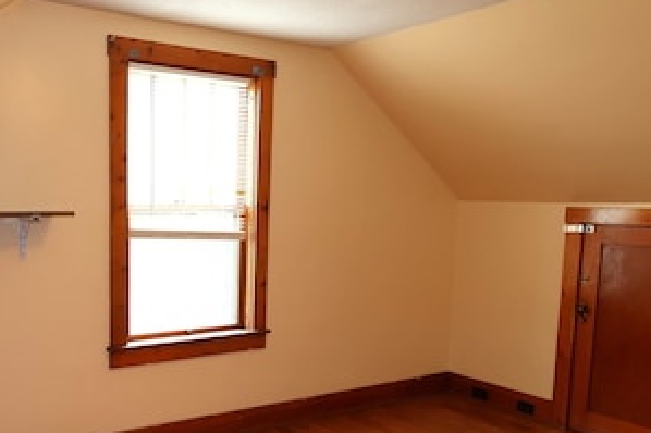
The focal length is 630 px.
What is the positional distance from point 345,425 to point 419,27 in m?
2.42

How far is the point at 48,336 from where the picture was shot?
9.61 feet

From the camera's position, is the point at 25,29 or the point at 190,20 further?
the point at 190,20

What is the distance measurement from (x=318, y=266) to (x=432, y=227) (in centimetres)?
111

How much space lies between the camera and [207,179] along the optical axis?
12.0ft

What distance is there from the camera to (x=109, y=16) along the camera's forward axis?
3145 millimetres

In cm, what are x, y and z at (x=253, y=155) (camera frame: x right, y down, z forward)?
(-45, -36, 379)

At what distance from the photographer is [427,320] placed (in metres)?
4.90

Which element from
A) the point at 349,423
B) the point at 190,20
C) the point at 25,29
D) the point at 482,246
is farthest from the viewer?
the point at 482,246

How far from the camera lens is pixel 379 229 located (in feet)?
14.9

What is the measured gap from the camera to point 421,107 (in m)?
4.30

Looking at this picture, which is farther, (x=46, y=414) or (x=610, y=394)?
(x=610, y=394)

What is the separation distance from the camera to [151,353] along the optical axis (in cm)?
331

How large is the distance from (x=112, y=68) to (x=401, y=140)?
7.18 ft

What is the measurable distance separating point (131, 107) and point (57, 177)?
59 centimetres

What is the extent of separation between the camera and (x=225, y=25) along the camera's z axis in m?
3.48

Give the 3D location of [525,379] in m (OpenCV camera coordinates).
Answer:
(1.33, 1.14, 4.55)

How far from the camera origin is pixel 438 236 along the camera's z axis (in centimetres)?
494

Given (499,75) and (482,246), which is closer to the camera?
(499,75)

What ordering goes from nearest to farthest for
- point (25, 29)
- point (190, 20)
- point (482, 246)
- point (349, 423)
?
point (25, 29) < point (190, 20) < point (349, 423) < point (482, 246)

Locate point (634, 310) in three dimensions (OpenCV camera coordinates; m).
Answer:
(1.77, 0.58, 4.08)

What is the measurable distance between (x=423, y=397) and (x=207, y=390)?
1.90m

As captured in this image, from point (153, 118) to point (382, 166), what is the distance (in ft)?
5.66
